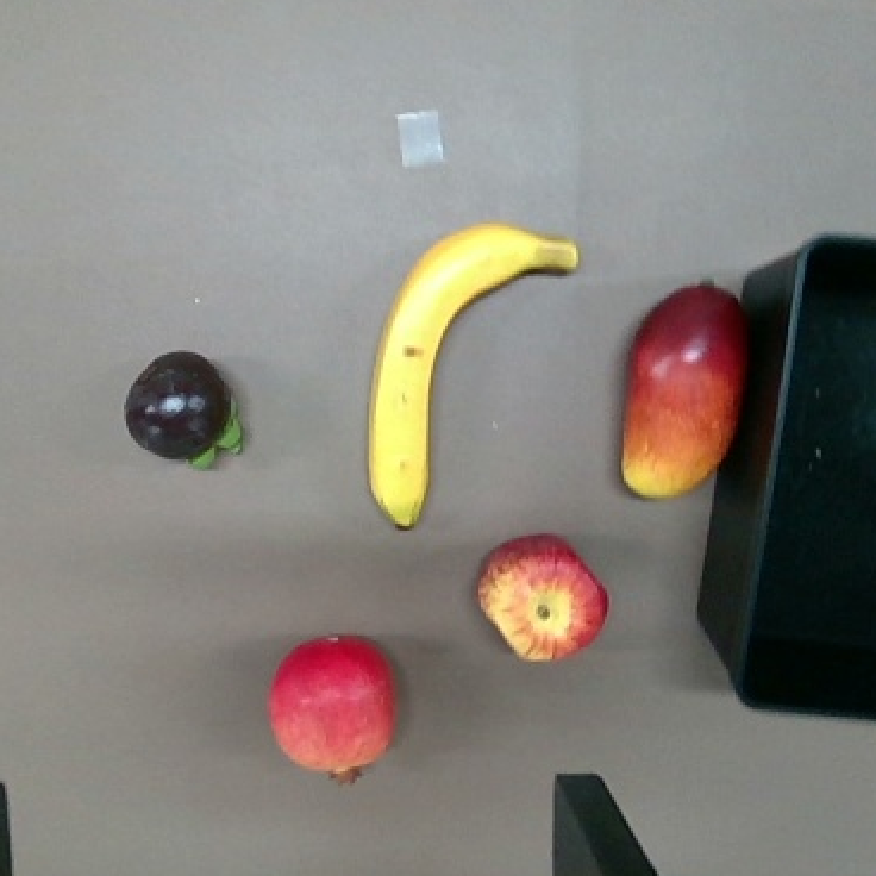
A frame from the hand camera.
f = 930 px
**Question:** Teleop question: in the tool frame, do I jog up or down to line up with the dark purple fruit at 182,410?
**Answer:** up

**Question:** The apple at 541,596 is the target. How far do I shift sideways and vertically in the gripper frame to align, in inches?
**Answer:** 4.6in right / 1.9in down

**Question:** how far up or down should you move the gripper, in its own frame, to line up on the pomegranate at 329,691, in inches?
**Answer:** 4.1in down

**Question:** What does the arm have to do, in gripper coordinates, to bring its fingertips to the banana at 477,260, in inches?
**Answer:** 3.3in right / 5.4in up / 14.3in forward

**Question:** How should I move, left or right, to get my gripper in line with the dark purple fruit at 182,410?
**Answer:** left

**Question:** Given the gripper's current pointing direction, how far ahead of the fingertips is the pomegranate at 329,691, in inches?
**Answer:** 13.8in

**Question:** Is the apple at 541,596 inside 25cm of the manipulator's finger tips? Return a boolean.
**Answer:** false

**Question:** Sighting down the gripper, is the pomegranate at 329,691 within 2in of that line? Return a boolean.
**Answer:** false

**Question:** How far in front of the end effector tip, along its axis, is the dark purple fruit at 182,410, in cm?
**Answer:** 35.7cm

